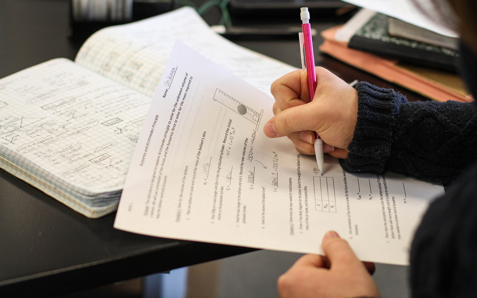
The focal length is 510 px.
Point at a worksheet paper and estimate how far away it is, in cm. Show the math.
Pixel: (252, 176)
Endpoints: (140, 136), (412, 233)
Span in pixels = sqrt((412 - 140)**2 + (233 - 136)**2) = 289 px
Real span ~ 23.9 cm
Depth = focal length * real span / span in pixels = 510 * 23.9 / 289 = 42.2 cm
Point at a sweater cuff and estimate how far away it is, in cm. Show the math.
Pixel: (373, 129)
Endpoints: (362, 172), (382, 88)
Span in pixels = sqrt((382 - 362)**2 + (172 - 88)**2) = 86 px
Real span ~ 7.6 cm
Depth = focal length * real span / span in pixels = 510 * 7.6 / 86 = 45.1 cm
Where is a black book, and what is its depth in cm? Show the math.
Pixel: (401, 45)
Endpoints: (355, 32), (456, 64)
Span in pixels = sqrt((456 - 355)**2 + (64 - 32)**2) = 106 px
Real span ~ 12.4 cm
Depth = focal length * real span / span in pixels = 510 * 12.4 / 106 = 59.7 cm
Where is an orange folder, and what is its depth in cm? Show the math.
Pixel: (398, 70)
Endpoints: (322, 43), (471, 97)
Span in pixels = sqrt((471 - 322)**2 + (97 - 43)**2) = 158 px
Real span ~ 17.9 cm
Depth = focal length * real span / span in pixels = 510 * 17.9 / 158 = 57.8 cm
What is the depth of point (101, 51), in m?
0.583
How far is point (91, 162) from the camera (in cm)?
42.7
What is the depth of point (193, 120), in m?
0.447
